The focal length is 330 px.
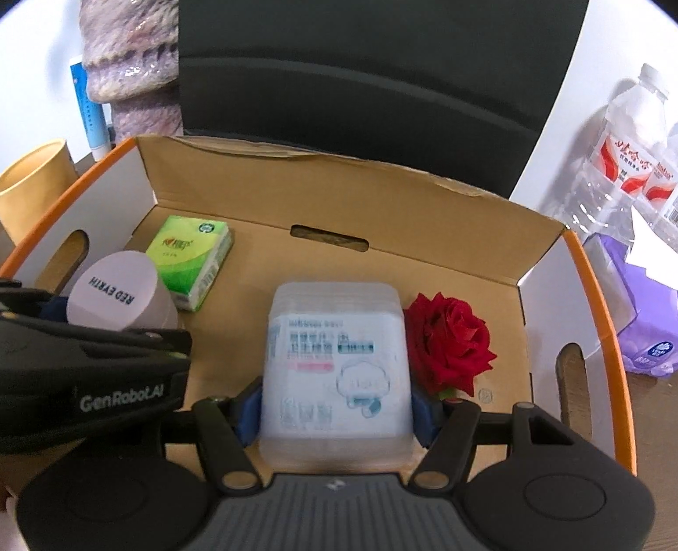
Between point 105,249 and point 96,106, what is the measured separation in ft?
0.758

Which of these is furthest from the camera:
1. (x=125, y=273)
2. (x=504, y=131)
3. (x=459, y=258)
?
(x=459, y=258)

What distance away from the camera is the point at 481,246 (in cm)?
21.5

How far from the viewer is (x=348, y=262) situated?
0.750 ft

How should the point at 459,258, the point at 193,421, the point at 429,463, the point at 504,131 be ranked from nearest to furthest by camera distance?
1. the point at 429,463
2. the point at 193,421
3. the point at 504,131
4. the point at 459,258

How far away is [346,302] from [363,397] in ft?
0.158

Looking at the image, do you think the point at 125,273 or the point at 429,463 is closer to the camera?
the point at 429,463

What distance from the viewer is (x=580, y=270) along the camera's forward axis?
16.3 centimetres

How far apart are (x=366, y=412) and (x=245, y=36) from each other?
22.3cm

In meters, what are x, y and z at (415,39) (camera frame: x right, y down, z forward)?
(0.041, -0.131, 0.141)

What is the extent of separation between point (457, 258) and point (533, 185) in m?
0.154

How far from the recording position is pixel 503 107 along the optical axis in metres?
0.150

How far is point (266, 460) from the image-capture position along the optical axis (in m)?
0.102

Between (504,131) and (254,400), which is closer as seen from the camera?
(254,400)

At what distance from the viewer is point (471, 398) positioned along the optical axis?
0.558 ft

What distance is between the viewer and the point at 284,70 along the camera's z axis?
0.579 ft

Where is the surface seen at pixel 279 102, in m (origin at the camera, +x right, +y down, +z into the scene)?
(-0.039, -0.116, 0.194)

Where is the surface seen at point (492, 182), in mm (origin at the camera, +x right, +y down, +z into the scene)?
(97, -61, 186)

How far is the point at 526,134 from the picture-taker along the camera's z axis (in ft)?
0.509

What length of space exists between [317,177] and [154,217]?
0.471ft

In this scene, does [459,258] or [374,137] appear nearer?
[374,137]

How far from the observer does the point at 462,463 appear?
5.8 cm

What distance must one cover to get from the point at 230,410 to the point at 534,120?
205mm
